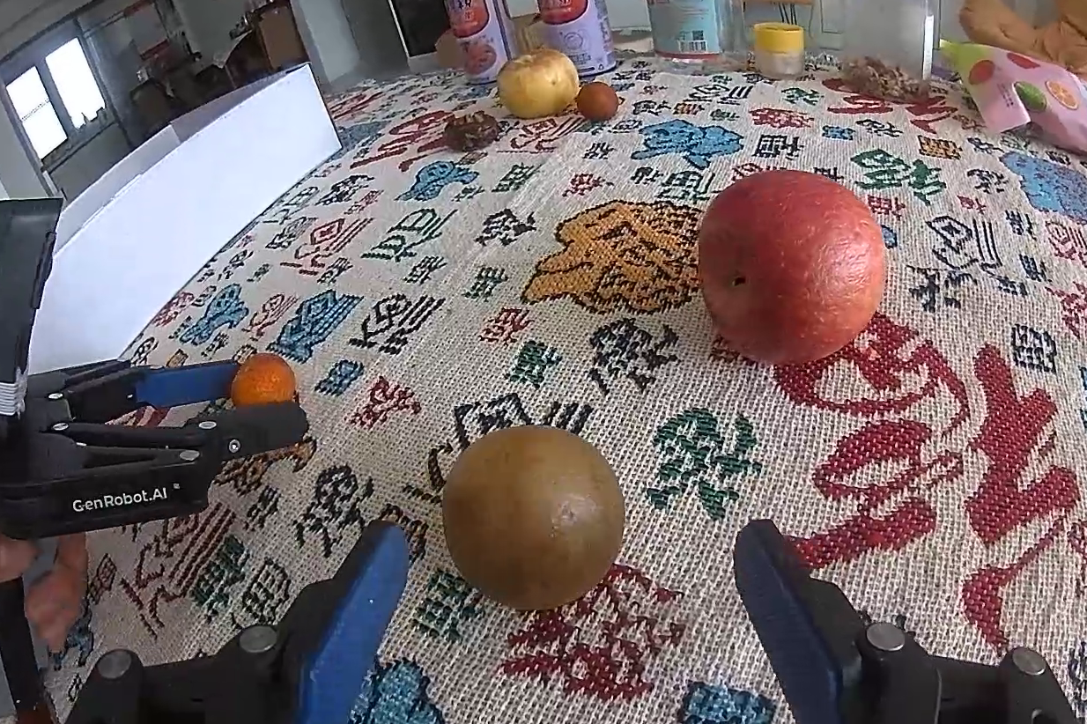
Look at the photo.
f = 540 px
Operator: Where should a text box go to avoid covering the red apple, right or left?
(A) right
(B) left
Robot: (B)
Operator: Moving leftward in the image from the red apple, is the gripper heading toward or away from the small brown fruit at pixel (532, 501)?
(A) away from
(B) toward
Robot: (B)
